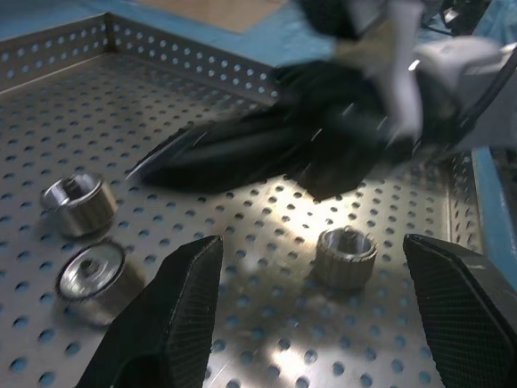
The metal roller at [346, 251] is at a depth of 20.8 cm.
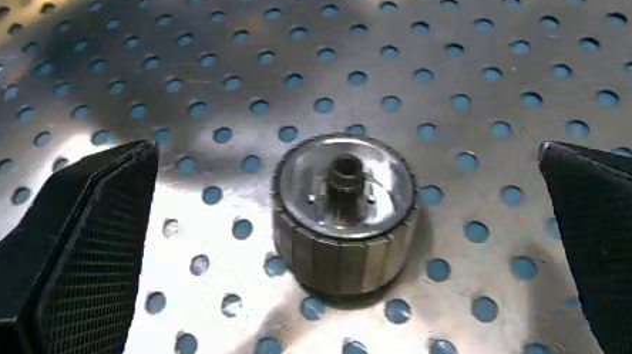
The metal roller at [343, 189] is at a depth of 12.6 cm.
